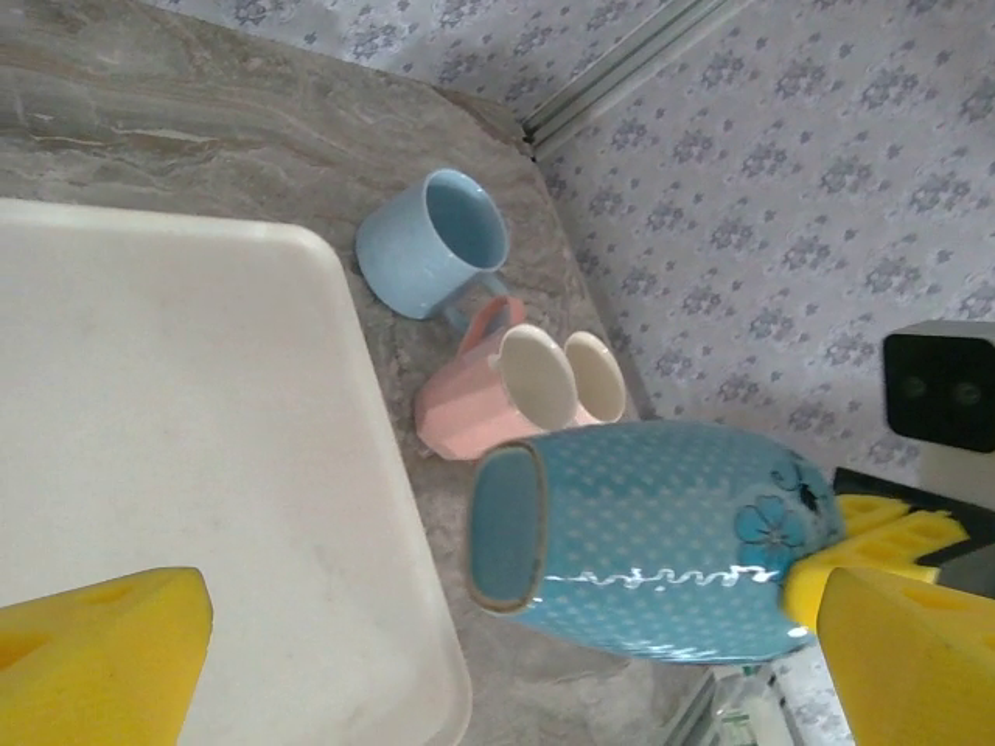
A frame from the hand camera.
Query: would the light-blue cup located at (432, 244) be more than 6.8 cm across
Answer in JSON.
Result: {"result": true}
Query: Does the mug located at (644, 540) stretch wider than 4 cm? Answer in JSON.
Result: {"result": true}
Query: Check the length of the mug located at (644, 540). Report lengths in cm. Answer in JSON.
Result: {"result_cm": 10.4}
